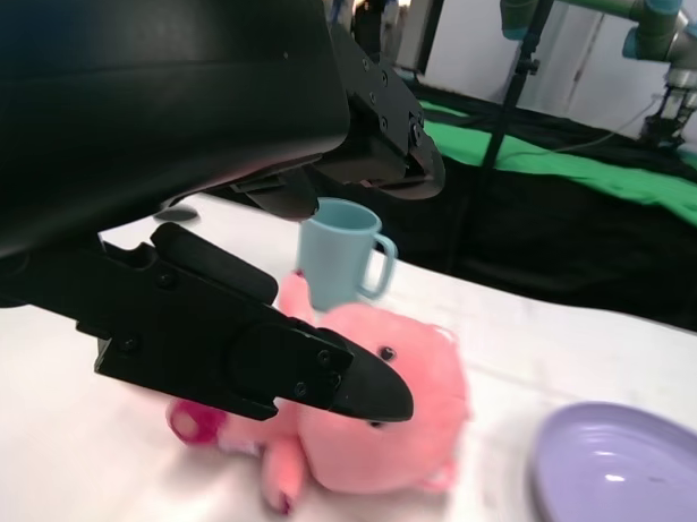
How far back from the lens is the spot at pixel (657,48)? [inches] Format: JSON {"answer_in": 40.6}
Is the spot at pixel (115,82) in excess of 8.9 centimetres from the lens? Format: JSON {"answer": false}
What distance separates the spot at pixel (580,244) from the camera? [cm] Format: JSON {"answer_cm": 82.1}
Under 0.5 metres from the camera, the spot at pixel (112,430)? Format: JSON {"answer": true}
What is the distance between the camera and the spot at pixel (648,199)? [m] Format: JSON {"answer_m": 0.769}
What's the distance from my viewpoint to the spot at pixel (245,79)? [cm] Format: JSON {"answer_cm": 6.7}
